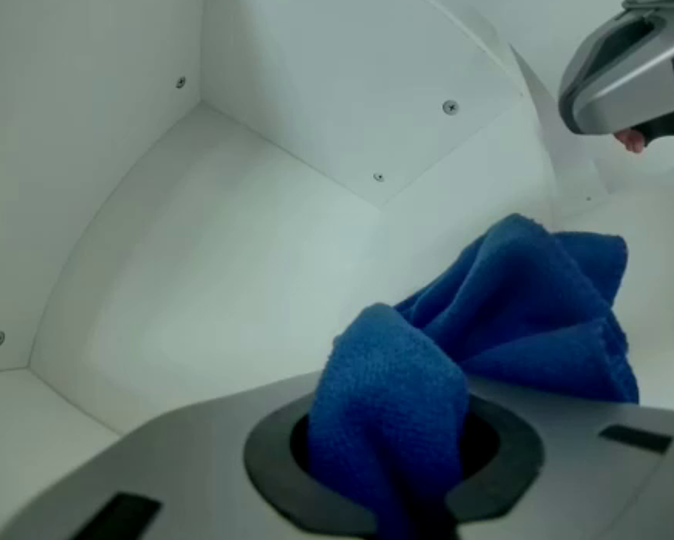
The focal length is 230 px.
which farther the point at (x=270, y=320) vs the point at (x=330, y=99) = point at (x=270, y=320)
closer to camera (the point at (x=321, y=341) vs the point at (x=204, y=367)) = point at (x=204, y=367)
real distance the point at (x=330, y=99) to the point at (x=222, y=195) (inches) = 6.4
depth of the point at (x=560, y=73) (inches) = 8.4
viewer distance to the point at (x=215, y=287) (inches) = 9.6
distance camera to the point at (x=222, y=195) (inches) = 10.3
